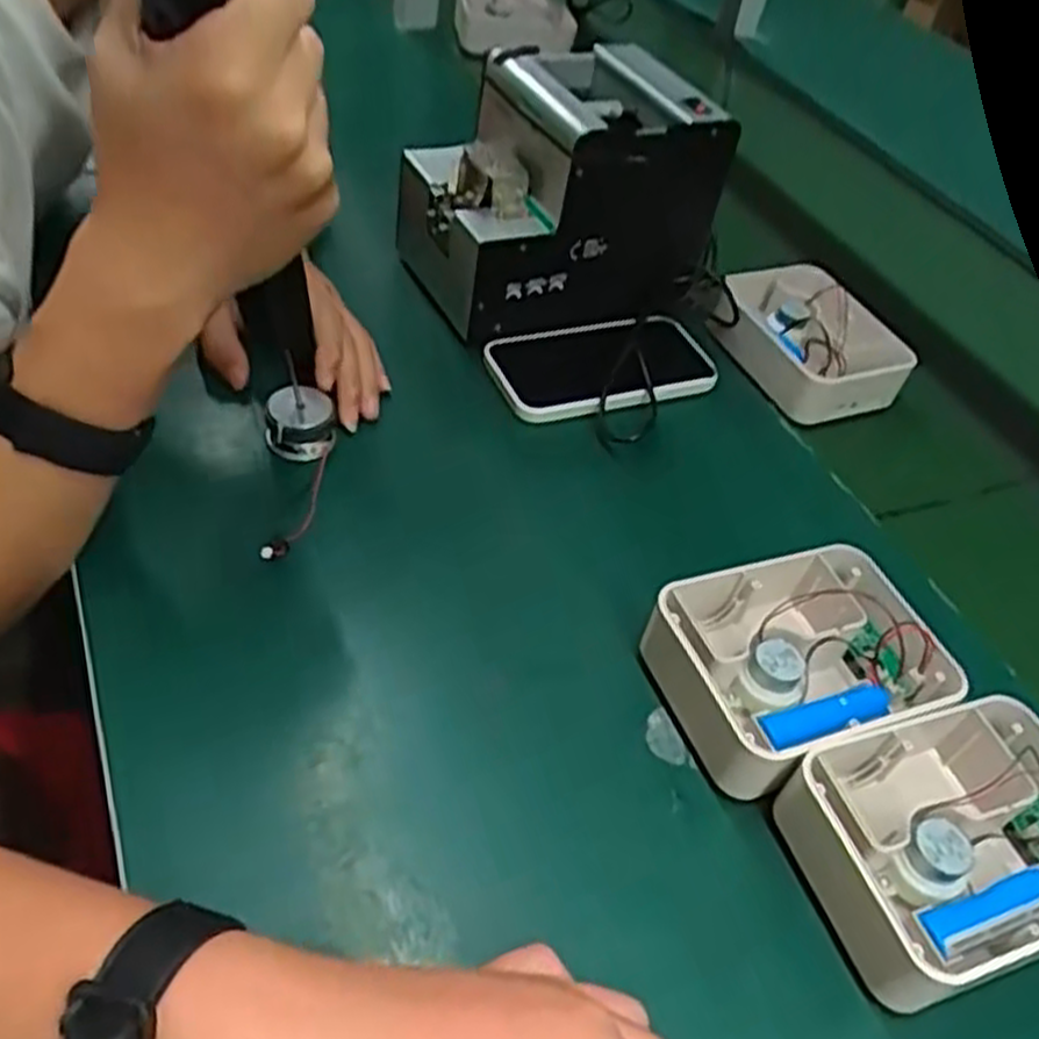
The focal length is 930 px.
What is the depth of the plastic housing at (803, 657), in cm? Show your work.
Endpoints: (673, 719), (910, 605)
True span ≈ 12.7 cm
Apparent span = √((910 - 673)² + (719 - 605)²) = 263 px
Distance from the camera = focal length · true span / apparent span = 930 · 12.7 / 263 = 44.9 cm
